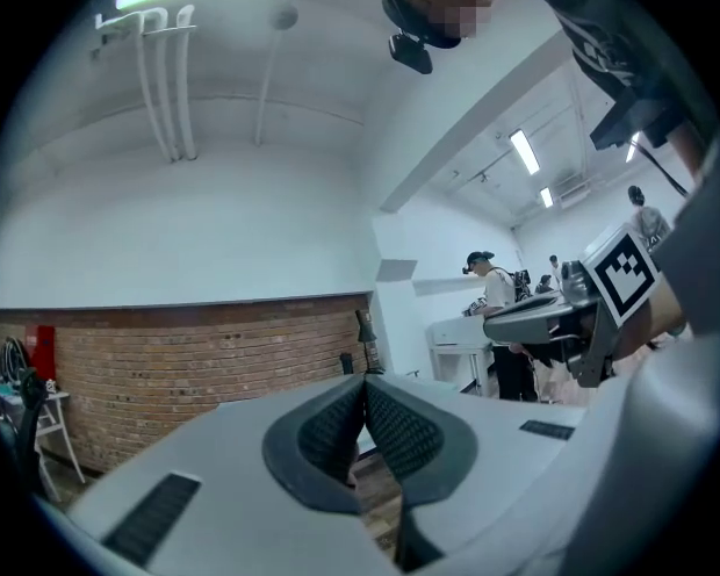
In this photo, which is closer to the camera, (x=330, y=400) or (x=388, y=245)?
(x=330, y=400)

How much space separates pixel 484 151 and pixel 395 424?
10.860 feet

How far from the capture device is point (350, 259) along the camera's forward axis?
1.475m

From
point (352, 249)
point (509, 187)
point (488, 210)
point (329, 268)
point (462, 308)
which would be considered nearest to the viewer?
point (329, 268)

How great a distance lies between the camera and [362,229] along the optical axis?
1.537m

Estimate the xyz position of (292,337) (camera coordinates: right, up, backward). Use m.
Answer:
(-0.504, -0.368, -1.235)

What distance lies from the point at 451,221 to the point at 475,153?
43.95 inches

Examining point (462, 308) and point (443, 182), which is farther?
point (443, 182)

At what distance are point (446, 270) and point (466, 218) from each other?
1.613 meters

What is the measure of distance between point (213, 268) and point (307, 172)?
125.6 cm

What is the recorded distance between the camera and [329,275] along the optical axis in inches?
53.24

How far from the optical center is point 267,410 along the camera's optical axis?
6.3 centimetres

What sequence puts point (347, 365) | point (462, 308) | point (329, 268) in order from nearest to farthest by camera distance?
point (347, 365) → point (329, 268) → point (462, 308)

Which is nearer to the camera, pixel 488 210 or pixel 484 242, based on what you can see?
pixel 484 242

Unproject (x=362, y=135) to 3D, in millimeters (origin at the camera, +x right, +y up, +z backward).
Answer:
(28, 1714, -1595)

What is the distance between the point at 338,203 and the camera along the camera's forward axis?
5.211ft

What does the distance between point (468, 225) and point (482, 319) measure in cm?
228.3

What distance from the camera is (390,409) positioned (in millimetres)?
80

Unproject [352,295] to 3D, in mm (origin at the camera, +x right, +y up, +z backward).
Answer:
(-67, -67, -1548)

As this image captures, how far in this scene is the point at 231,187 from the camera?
3.801 ft

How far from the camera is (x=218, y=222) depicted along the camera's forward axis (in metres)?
1.060

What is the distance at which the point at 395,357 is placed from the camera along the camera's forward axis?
1343 millimetres

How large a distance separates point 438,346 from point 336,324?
110.0cm
